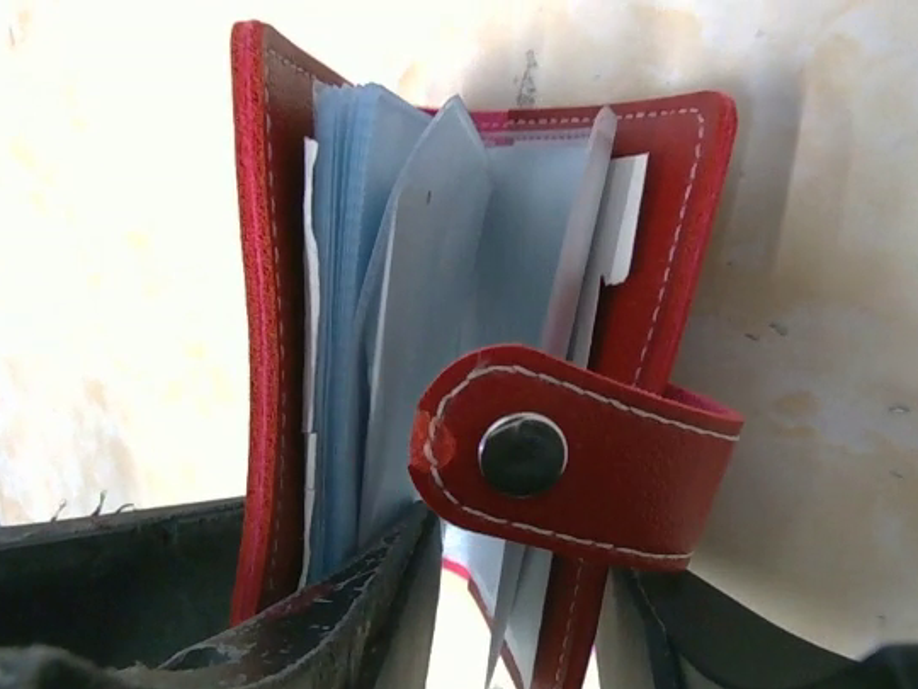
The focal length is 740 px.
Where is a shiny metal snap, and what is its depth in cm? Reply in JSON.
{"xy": [522, 443], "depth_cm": 8.8}
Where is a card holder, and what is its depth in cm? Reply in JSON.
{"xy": [648, 434], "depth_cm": 9.2}
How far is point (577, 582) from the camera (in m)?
0.114
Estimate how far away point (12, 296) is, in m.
0.385
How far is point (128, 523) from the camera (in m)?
0.112
